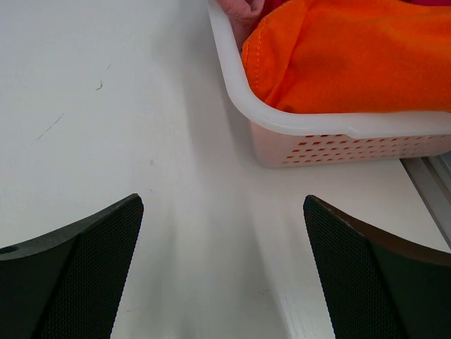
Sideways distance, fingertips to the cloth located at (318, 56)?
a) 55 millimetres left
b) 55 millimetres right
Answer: b) 55 millimetres right
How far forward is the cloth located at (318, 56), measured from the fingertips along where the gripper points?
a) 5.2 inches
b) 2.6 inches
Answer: b) 2.6 inches
